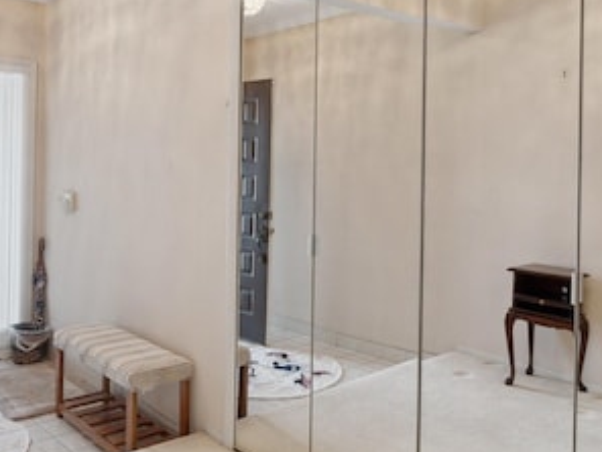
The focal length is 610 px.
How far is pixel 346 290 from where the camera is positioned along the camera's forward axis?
269cm

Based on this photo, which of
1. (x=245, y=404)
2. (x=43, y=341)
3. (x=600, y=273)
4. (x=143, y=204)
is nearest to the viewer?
(x=600, y=273)

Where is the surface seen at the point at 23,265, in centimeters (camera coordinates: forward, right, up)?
(476, -227, -32)

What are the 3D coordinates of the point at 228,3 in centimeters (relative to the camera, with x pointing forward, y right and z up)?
(297, -37, 114)

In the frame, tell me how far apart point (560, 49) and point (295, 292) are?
151cm

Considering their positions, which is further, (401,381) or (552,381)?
(401,381)

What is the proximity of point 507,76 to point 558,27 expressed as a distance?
8.5 inches

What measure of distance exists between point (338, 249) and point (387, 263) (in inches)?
9.9

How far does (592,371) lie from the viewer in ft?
6.61

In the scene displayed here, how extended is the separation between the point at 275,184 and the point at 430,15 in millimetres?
1050

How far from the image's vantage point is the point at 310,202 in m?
2.80

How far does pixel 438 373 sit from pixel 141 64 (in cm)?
246

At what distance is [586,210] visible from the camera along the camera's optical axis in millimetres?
1947

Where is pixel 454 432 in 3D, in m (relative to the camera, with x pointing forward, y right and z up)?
(2.33, 0.53, -0.72)

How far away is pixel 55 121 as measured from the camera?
15.0 feet

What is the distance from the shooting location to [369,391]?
2.65m

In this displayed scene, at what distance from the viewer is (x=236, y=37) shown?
2.94m

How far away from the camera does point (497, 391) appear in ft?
7.36

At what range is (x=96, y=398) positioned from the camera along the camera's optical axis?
385 centimetres

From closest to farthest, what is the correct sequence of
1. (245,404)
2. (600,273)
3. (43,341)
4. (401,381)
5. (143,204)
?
(600,273) → (401,381) → (245,404) → (143,204) → (43,341)

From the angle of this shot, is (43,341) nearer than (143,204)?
No

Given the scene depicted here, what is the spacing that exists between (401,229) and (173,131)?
1.54 meters

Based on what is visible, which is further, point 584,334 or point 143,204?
point 143,204
